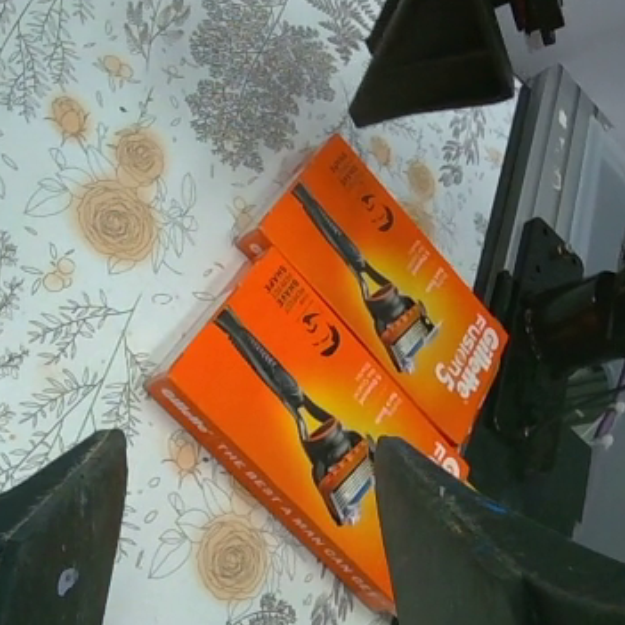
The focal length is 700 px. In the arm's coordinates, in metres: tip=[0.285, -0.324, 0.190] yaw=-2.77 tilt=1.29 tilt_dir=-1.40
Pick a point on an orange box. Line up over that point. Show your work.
Orange box: pixel (337, 225)
Where the gripper would land: (15, 525)
Offset right in the picture ≈ 0.150 m
Offset up in the picture ≈ 0.176 m
Picture right, in the arm's axes = (cos(yaw), sin(yaw)) = (cos(-2.77), sin(-2.77)) = (-0.932, -0.363)
Picture up, in the arm's axes = (-sin(yaw), cos(yaw)) = (0.363, -0.932)
Move = offset right · picture right + offset up · picture up = 0.150 · (-0.932, -0.363) + 0.176 · (0.363, -0.932) = (-0.076, -0.218) m
Target = tip + move = (0.285, -0.324) + (-0.076, -0.218) = (0.209, -0.542) m
Distance to move = √((-0.076)² + (-0.218)²) = 0.231 m
Lined up to begin with (within 0.02 m)? 0.231 ≥ 0.02, so no
